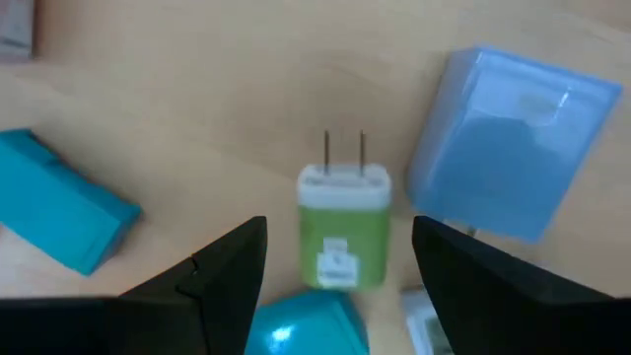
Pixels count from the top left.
Estimate how far from the lens the spot at <231, 44> is. In inches, please.
Answer: 4.9 inches
Find the distance between the spot at <291, 314> and the camera. In inches, please.
Answer: 5.7 inches
How far away from the viewer does the spot at <77, 18> sit? In inches, please.
Answer: 4.9 inches
From the camera, how far is the spot at <505, 231>? In inches, please.
Answer: 4.3 inches
Is the camera more than 3 inches away from the spot at <62, 26>?
Answer: yep
